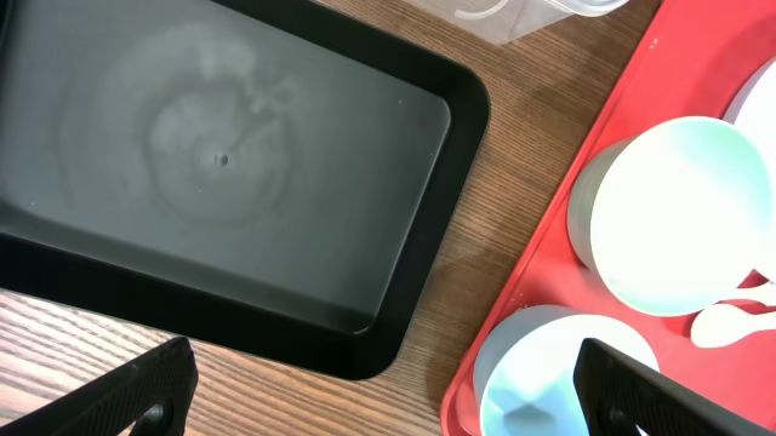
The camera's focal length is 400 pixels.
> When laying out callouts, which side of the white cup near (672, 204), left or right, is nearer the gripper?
left
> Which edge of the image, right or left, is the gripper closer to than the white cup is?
left
